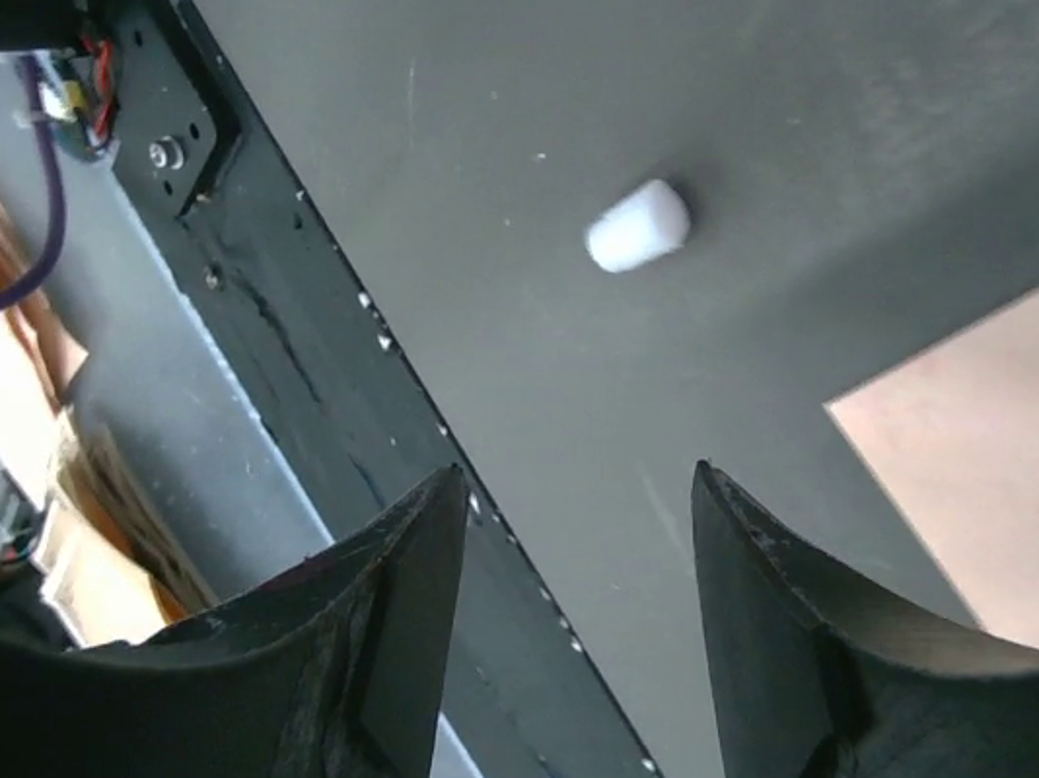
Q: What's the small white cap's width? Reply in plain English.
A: A gripper closing on the small white cap needs an opening of about 1.6 centimeters.
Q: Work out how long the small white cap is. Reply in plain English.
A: A ruler laid along the small white cap would read about 2.5 centimeters.
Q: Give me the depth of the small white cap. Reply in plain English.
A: The distance between the camera and the small white cap comes out to 18.0 centimeters.
